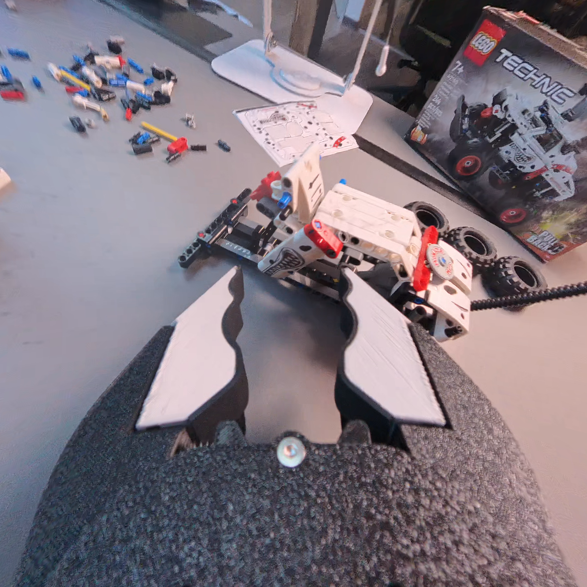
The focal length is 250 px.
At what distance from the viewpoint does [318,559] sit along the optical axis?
0.039m

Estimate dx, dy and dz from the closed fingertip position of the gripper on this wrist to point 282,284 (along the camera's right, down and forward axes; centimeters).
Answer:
(-0.9, 0.7, 5.9)

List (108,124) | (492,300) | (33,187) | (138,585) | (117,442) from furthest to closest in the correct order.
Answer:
(108,124) > (33,187) > (492,300) > (117,442) > (138,585)

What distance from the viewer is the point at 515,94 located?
0.890 feet

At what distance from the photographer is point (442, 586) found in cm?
3.7

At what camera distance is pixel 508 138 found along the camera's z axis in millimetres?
289

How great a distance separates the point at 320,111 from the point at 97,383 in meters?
0.403

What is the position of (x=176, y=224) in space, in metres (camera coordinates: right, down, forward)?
(-0.102, -0.060, 0.215)

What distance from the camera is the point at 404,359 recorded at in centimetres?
7.8

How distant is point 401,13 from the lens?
2869mm

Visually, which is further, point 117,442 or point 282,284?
point 282,284

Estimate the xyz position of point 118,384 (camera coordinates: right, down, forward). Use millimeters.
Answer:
(-49, 26, 69)

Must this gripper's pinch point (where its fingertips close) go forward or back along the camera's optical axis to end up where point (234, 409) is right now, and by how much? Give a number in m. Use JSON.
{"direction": "back", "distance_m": 0.081}

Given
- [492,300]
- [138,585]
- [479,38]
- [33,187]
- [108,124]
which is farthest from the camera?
[479,38]

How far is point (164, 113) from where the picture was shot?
0.278 m

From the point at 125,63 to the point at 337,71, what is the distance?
253.4 cm

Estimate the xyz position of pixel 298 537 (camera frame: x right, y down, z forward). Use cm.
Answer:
(0.1, 4.0, 4.1)

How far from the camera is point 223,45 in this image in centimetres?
38.6

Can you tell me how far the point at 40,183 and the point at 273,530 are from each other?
0.952ft

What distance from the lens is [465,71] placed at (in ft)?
0.969

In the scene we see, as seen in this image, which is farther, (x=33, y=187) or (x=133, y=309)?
(x=33, y=187)

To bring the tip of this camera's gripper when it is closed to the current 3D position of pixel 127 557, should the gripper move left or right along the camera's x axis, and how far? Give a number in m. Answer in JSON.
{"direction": "left", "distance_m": 0.026}

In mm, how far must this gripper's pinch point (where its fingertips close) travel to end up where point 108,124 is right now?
263

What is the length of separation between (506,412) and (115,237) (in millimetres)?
347

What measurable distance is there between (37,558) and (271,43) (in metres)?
0.542

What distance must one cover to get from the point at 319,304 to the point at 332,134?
10.15 inches

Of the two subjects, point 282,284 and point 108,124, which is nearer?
point 282,284
